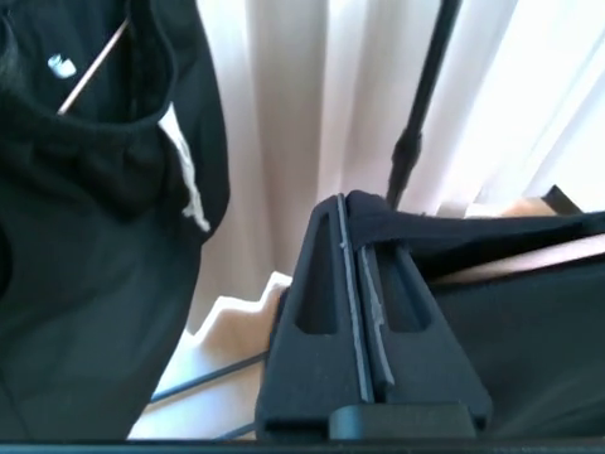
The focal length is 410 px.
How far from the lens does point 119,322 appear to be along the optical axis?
36.1 centimetres

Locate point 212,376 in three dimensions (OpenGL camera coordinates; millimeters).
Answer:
(-252, -419, -1154)

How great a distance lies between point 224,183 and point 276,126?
9.54 inches

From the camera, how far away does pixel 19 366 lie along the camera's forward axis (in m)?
0.268

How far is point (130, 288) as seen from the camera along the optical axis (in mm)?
371

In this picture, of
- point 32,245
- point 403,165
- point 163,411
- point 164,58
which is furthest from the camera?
point 163,411

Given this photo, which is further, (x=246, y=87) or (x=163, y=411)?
(x=163, y=411)

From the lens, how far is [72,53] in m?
0.314

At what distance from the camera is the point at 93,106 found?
0.330 m

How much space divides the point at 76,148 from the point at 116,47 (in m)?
0.128

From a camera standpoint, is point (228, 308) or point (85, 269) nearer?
point (85, 269)

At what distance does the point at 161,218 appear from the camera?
40.1cm

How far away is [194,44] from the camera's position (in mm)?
415

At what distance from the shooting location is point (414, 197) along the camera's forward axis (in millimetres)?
1062

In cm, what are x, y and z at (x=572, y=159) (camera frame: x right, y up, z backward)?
(84.7, 21.1, -124.7)

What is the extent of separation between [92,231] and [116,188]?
3.7 centimetres

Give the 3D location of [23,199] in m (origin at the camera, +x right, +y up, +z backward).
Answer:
(-0.165, 0.016, -0.246)

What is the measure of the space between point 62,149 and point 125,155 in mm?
54

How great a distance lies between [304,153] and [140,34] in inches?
20.93

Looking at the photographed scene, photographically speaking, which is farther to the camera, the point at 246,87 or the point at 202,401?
the point at 202,401

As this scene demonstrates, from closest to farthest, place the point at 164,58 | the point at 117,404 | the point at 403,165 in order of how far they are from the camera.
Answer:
the point at 164,58
the point at 117,404
the point at 403,165

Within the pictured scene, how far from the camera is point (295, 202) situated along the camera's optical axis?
0.982m

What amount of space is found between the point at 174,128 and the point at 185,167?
0.043m
